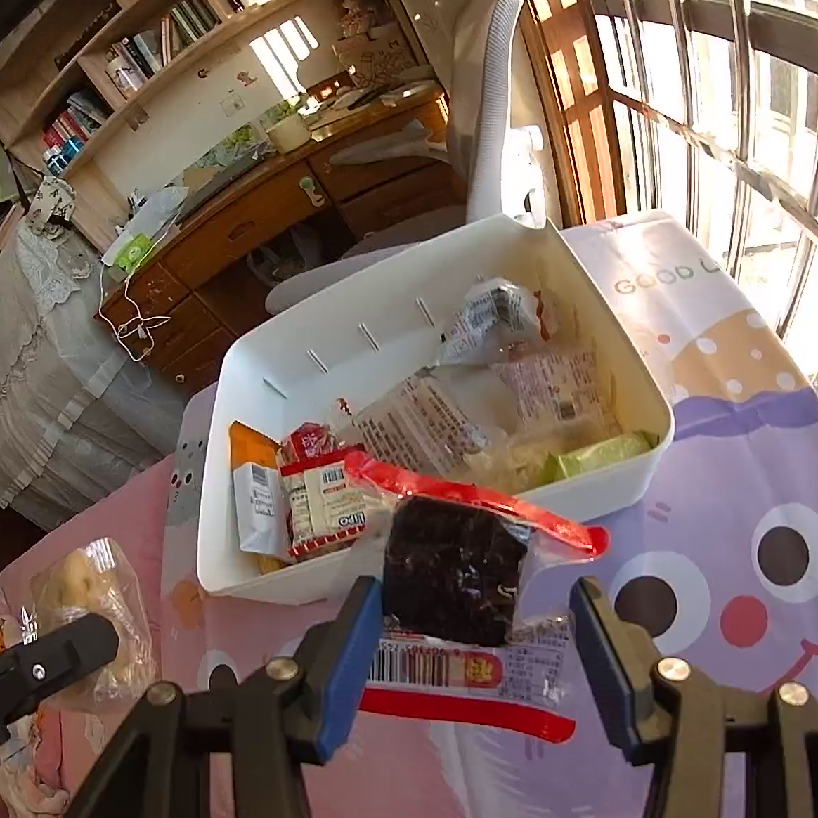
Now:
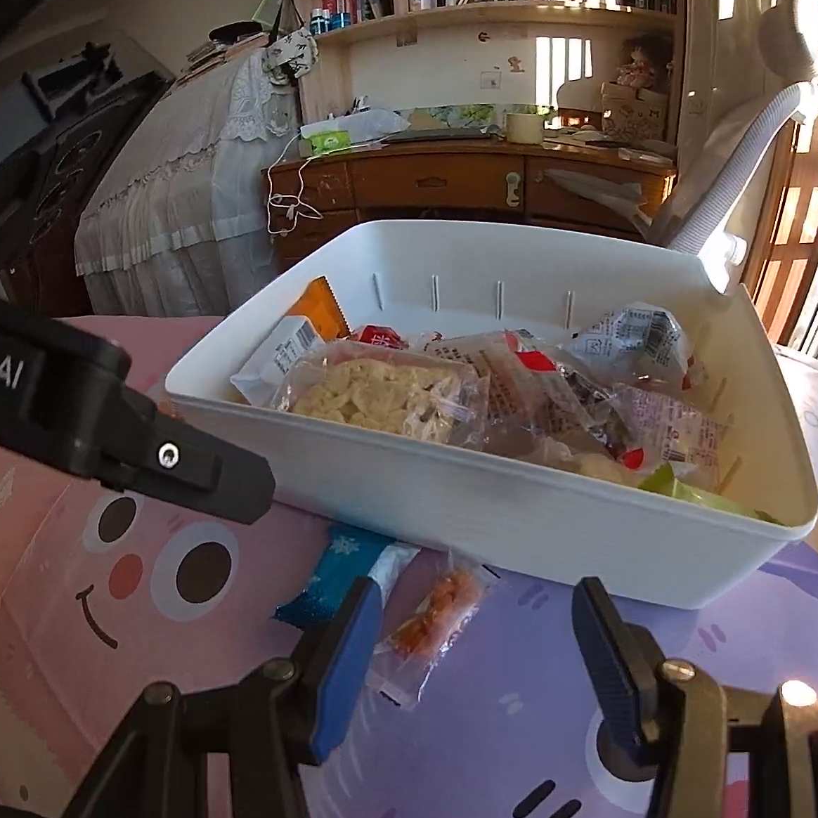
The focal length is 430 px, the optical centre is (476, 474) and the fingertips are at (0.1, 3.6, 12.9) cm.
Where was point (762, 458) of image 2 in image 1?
[623, 372]
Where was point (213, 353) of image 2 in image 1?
[211, 536]
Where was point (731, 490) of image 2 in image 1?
[618, 407]
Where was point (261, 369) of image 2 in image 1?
[253, 525]
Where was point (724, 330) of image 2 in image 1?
[553, 260]
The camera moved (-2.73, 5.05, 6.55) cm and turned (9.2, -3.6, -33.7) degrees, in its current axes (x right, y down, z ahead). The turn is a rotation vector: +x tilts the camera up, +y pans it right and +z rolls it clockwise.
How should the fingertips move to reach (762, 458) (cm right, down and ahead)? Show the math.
Match in image 1: (623, 372)
Lens distortion: too large to triangulate
Depth by eye ≈ 17.7 cm
Right of the camera ≈ 14.0 cm
Down from the camera ≈ -0.8 cm
From the fingertips = (right, down, depth) - fingertips = (14.0, -0.8, 17.7) - (0.1, 3.6, 12.9) = (13.9, -4.4, 4.8) cm
Is that point where the fingertips would close? no
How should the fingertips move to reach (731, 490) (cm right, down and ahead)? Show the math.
Match in image 1: (618, 407)
Lens distortion: too large to triangulate
Depth by eye ≈ 20.5 cm
Right of the camera ≈ 13.9 cm
Down from the camera ≈ 0.9 cm
From the fingertips = (right, down, depth) - fingertips = (13.9, 0.9, 20.5) - (0.1, 3.6, 12.9) = (13.8, -2.7, 7.6) cm
Is that point where the fingertips would close? no
